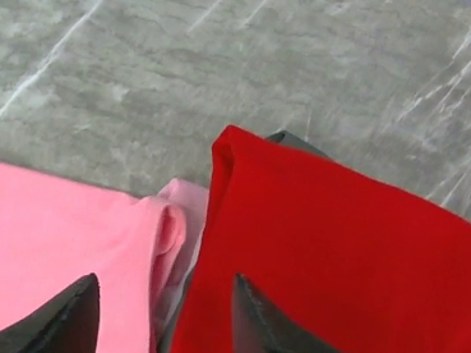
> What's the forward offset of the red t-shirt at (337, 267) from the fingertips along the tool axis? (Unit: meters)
0.045 meters
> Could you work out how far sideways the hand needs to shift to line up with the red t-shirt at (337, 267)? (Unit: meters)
Right: 0.073 meters
